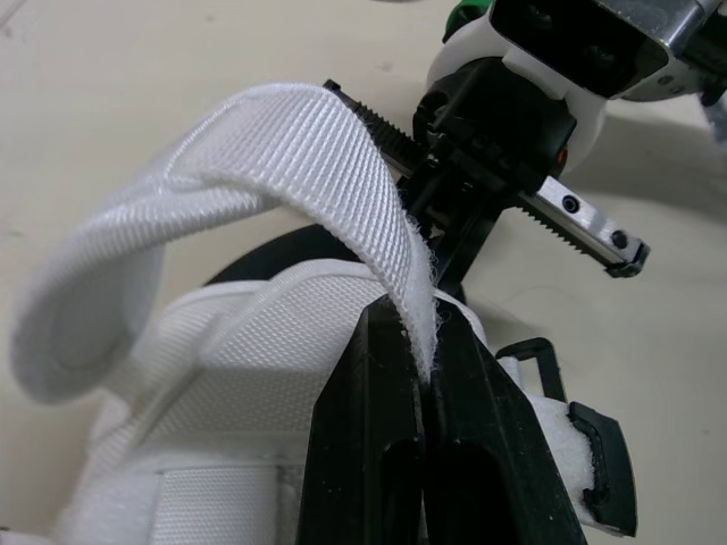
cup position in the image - not in the image
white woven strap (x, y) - (306, 148)
